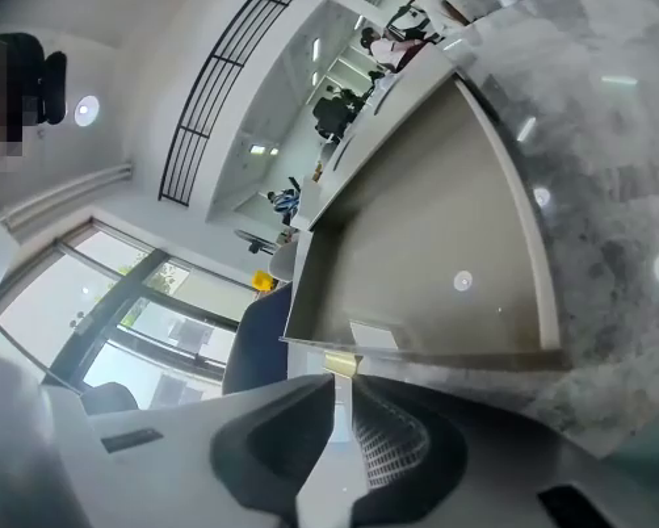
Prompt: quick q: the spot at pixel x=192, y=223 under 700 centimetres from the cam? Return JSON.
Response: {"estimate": true}

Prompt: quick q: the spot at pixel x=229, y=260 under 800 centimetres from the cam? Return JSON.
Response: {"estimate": true}

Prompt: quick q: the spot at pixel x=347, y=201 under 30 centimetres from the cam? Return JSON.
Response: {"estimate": true}

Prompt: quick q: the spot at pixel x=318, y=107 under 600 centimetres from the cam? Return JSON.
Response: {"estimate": true}

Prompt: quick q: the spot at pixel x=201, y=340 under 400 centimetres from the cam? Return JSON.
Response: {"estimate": true}

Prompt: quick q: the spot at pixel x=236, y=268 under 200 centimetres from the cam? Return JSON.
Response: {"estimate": false}

